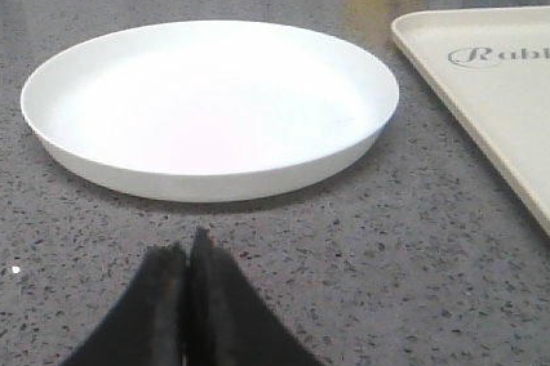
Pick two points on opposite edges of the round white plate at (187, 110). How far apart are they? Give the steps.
True size ~ 17.0 cm
Opposite edges: (22, 111), (393, 111)
Size in pixels = 393 - 22 = 371 px
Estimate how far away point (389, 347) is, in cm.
18.8
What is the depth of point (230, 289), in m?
0.100
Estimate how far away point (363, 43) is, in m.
0.426
